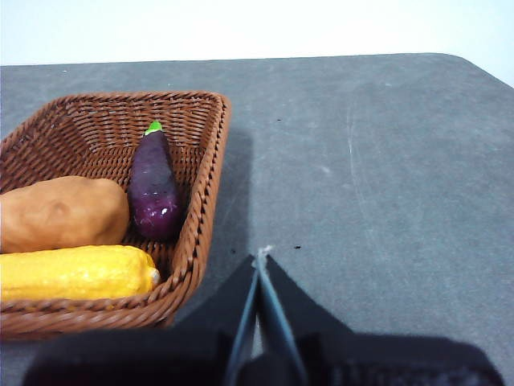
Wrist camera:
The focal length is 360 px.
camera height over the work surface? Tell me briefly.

The camera is 21.1 centimeters above the work surface.

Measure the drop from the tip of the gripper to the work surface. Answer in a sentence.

The tool tip's height over the work surface is 11.1 centimeters.

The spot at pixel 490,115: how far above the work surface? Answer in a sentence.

Measured up from the work surface, the spot at pixel 490,115 is at 0.0 centimeters.

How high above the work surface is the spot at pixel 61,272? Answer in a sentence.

The spot at pixel 61,272 is 5.2 centimeters above the work surface.

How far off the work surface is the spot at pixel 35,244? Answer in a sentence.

Relative to the work surface, the height of the spot at pixel 35,244 is 5.2 centimeters.

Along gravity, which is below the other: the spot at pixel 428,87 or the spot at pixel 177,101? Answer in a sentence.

Of the spot at pixel 428,87 and the spot at pixel 177,101, the spot at pixel 428,87 is lower.

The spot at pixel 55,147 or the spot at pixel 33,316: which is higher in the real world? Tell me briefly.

The one that's higher is the spot at pixel 33,316.

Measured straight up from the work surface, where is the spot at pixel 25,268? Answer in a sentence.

The spot at pixel 25,268 is 5.2 centimeters above the work surface.

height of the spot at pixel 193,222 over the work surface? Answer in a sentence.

Relative to the work surface, the height of the spot at pixel 193,222 is 6.3 centimeters.

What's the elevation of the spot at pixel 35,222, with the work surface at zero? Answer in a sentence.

The spot at pixel 35,222 is 6.5 centimeters above the work surface.

